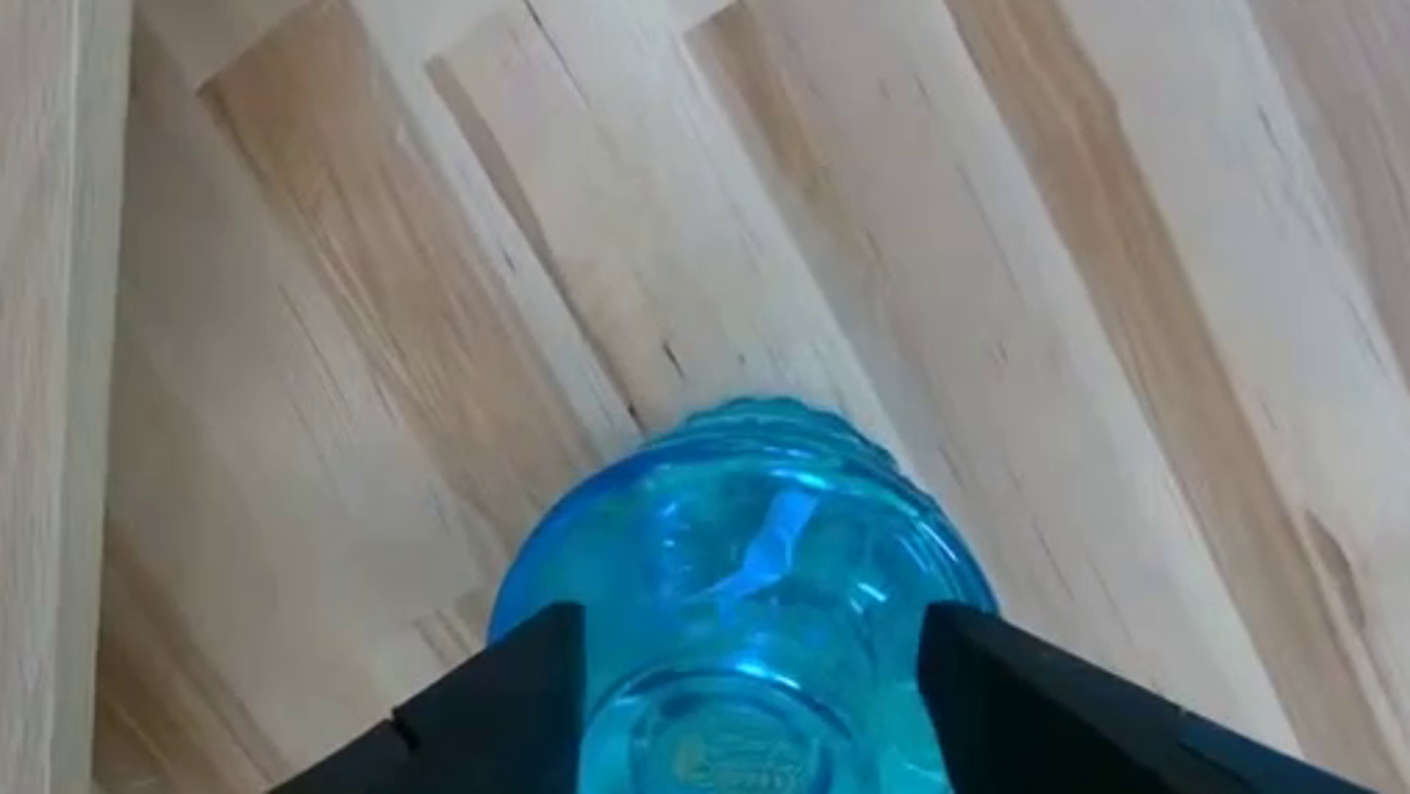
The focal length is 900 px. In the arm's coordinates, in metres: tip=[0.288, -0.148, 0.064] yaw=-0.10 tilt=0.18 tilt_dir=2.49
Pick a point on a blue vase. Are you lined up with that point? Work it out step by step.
Blue vase: at (750, 551)
Where the gripper would land: (779, 634)
Offset right in the image: about -0.004 m
Offset up in the image: about 0.010 m
Image right, in the arm's axes = (cos(yaw), sin(yaw)) = (cos(-0.10), sin(-0.10)) = (0.995, -0.100)
Image up, in the arm's axes = (-sin(yaw), cos(yaw)) = (0.100, 0.995)
Move = offset right * image right + offset up * image up = -0.004 * (0.995, -0.100) + 0.010 * (0.100, 0.995) = (-0.003, 0.010) m
Goal = tip + move = (0.288, -0.148) + (-0.003, 0.010) = (0.285, -0.138) m
Distance to move = sqrt((-0.003)^2 + 0.010^2) = 0.010 m
Lined up (within 0.02 m)? 0.010 < 0.02, so yes
